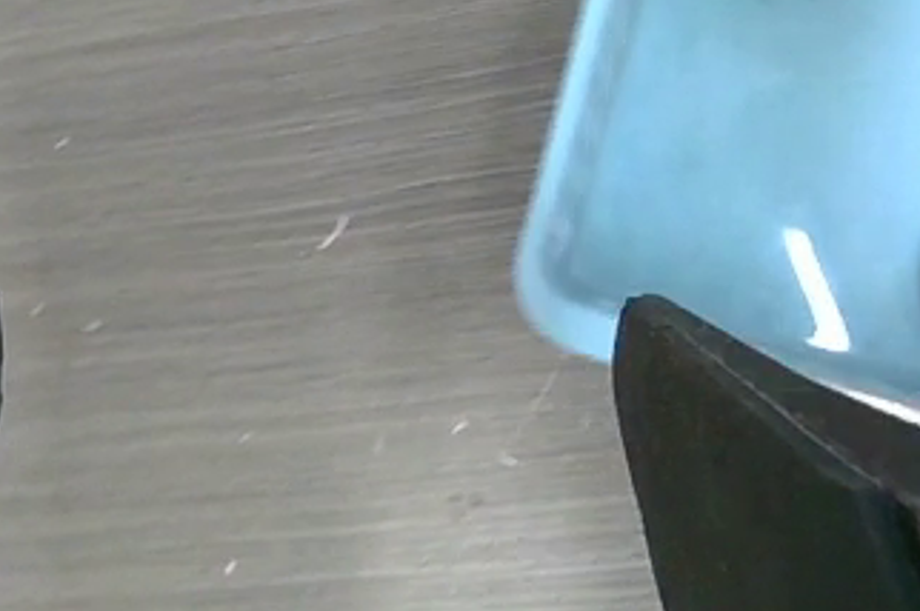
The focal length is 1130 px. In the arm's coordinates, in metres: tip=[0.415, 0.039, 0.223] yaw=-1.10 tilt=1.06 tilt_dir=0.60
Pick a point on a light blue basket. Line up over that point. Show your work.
Light blue basket: pixel (678, 158)
Going straight down, the gripper lands at: (464, 356)
Gap right in the image ≈ 0.067 m
Gap up in the image ≈ 0.058 m
Image right, in the arm's axes = (cos(yaw), sin(yaw)) = (cos(-1.10), sin(-1.10)) = (0.454, -0.891)
Image up, in the arm's axes = (-sin(yaw), cos(yaw)) = (0.891, 0.454)
Move = gap right × image right + gap up × image up = 0.067 × (0.454, -0.891) + 0.058 × (0.891, 0.454) = (0.082, -0.033) m
New position = tip + move = (0.415, 0.039) + (0.082, -0.033) = (0.497, 0.006) m
Distance to move = √(0.082² + (-0.033)²) = 0.088 m
Already lined up (within 0.02 m)? 0.088 ≥ 0.02, so no
